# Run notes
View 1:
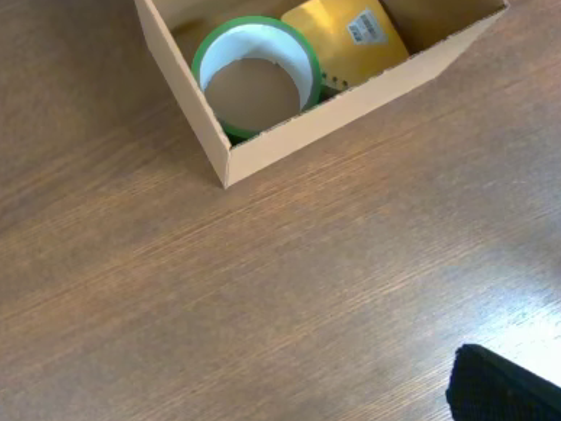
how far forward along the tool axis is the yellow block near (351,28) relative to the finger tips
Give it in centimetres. 31.4 centimeters.
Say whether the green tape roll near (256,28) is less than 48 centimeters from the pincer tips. Yes.
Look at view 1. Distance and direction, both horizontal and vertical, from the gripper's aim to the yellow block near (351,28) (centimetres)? Right: 9.6 centimeters / up: 3.4 centimeters.
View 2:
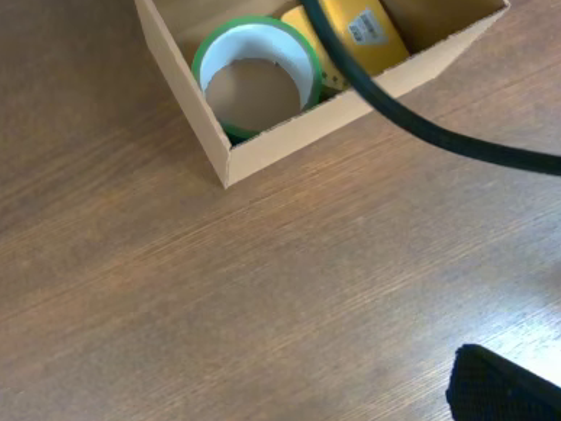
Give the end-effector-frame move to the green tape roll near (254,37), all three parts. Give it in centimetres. Right: 2.0 centimeters / up: 2.9 centimeters / forward: 29.5 centimeters.
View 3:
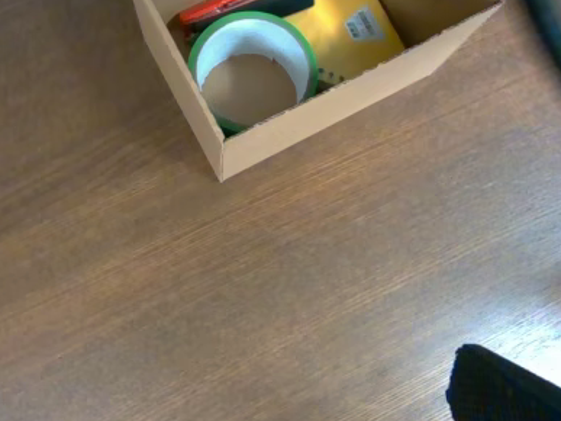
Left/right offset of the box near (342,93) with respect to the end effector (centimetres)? Right: 6.9 centimeters.
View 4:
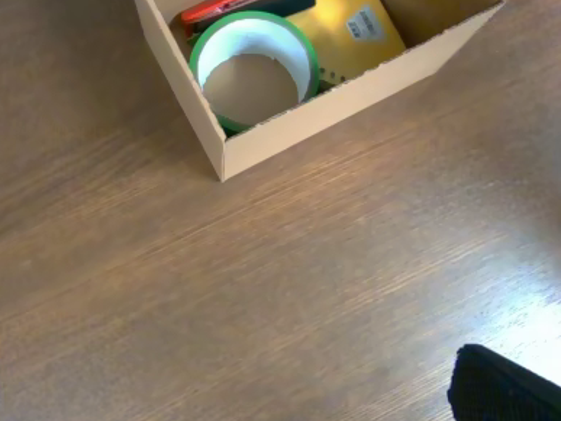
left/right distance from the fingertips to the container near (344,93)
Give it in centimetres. Right: 7.0 centimeters.
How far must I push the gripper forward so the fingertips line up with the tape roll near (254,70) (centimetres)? 30.9 centimeters.
